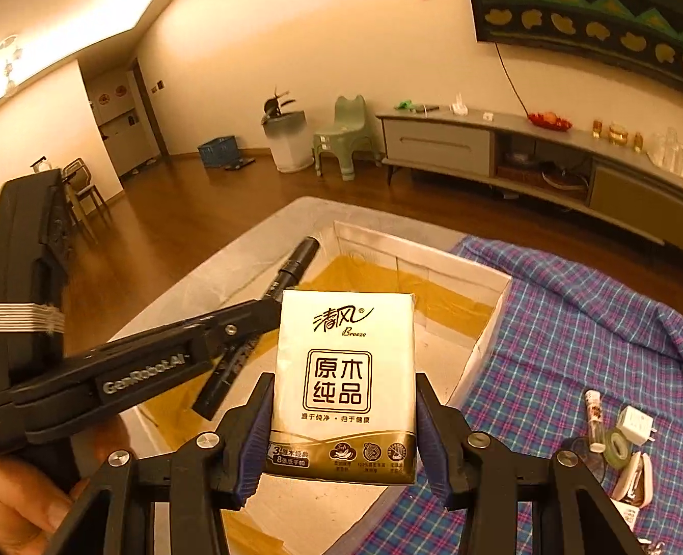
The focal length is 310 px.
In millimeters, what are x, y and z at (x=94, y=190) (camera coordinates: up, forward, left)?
(1175, 2983, 3132)

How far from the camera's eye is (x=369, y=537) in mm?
204

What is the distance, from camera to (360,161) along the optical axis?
2.145m

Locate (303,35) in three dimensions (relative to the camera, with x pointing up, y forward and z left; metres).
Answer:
(1.745, 1.746, 0.271)

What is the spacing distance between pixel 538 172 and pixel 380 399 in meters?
1.548

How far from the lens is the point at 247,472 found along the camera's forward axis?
2.69 inches

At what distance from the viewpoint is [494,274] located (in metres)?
0.262

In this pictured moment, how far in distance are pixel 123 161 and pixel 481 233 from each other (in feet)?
17.139

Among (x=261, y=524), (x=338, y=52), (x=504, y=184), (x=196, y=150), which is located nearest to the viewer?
(x=261, y=524)

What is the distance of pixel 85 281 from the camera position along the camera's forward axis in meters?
1.803

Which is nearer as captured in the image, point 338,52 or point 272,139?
point 338,52

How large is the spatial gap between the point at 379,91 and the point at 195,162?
2.819 meters

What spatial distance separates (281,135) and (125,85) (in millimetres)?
4211

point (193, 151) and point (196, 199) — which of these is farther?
point (193, 151)

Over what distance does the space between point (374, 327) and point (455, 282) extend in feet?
0.699

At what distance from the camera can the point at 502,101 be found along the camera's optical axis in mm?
1306

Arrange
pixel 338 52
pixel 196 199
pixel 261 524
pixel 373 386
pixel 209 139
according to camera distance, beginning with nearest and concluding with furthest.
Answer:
pixel 373 386 → pixel 261 524 → pixel 338 52 → pixel 196 199 → pixel 209 139

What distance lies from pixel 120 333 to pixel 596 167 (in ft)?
5.330

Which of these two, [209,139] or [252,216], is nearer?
[252,216]

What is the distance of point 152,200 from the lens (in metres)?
2.767

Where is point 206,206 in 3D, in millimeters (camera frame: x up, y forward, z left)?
(554, 2202, 1030)

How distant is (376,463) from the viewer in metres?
0.088

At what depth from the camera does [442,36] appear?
4.152 feet
